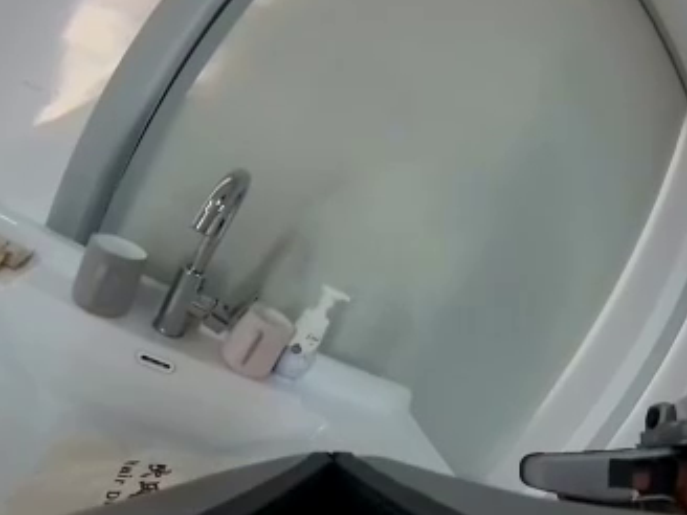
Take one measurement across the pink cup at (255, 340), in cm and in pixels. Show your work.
Physical span ≈ 8.5 cm
Edges: (233, 326), (281, 357)
Apparent span = sqrt((281 - 233)^2 + (357 - 326)^2) = 57 px
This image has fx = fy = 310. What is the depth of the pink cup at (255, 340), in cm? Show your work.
Depth = focal length * physical span / apparent span = 310 * 8.5 / 57 = 46.2 cm
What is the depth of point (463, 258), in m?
0.765
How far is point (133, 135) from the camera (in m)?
0.498
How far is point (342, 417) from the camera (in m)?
0.551
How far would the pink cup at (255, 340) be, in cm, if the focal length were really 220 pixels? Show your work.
Depth = focal length * physical span / apparent span = 220 * 8.5 / 57 = 32.8 cm
